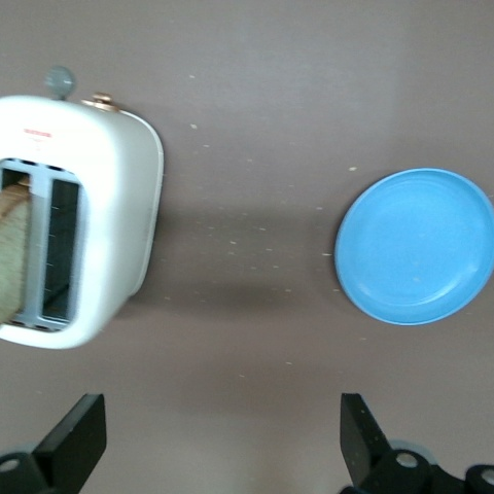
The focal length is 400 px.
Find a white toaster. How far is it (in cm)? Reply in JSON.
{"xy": [89, 159], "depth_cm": 32.0}
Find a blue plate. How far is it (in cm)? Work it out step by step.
Pixel: (418, 242)
Edges: (417, 169), (417, 323)
Size in the image = 323 - 169 = 154 px
True size ~ 19.7 cm
Distance = focal length * true size / size in the image = 400 * 19.7 / 154 = 51.2 cm
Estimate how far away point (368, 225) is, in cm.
49.4
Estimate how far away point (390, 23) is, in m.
0.441
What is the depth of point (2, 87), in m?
0.458
